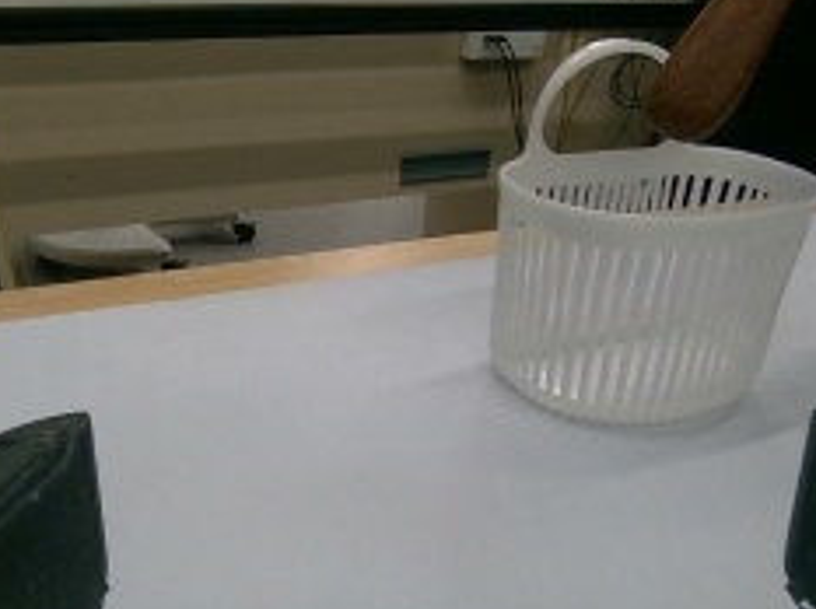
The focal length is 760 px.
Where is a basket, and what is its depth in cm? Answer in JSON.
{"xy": [646, 278], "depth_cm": 28.5}
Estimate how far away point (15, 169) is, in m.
1.294
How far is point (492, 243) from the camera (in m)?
0.569
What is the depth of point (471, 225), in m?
1.883
